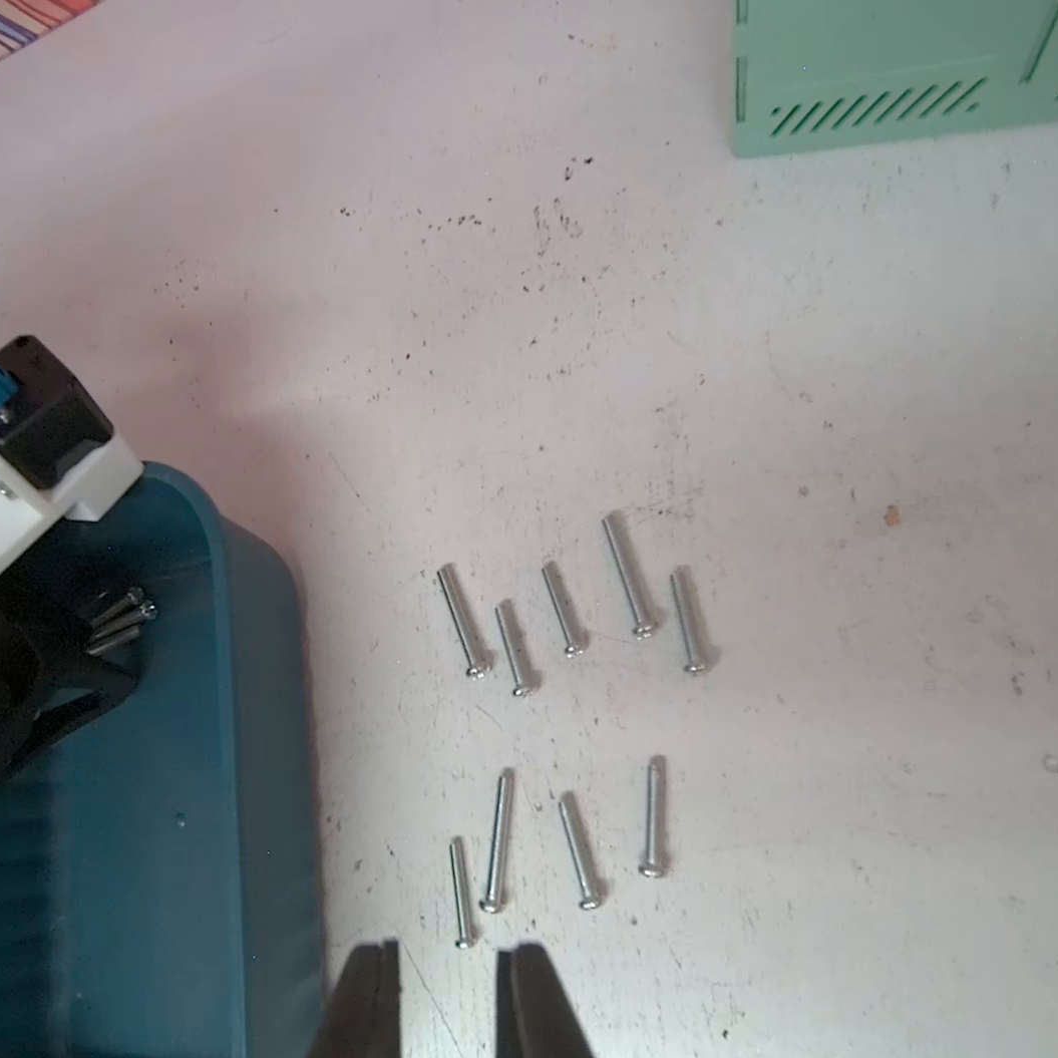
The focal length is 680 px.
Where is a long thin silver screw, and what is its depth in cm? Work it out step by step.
Pixel: (616, 523)
Opposite edges: (612, 513), (647, 635)
Apparent size = √((647 − 612)² + (635 − 513)²) = 127 px
Physical size ≈ 4.5 cm
Depth = focal length × physical size / apparent size = 680 × 4.5 / 127 = 24.1 cm
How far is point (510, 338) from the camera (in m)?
0.280
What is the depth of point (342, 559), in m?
0.288
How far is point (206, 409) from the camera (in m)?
0.334
